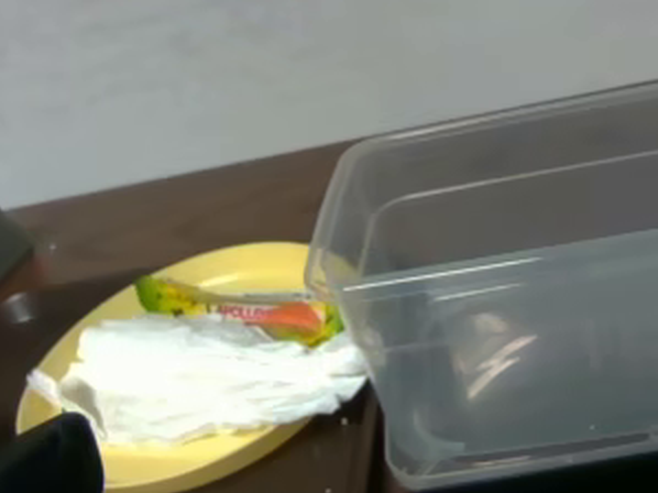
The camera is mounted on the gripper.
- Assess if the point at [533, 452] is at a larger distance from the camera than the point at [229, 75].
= no
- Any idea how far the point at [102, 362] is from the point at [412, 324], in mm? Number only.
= 224
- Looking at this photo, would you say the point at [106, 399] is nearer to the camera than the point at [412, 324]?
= no
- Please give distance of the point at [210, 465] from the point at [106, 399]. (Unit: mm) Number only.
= 100
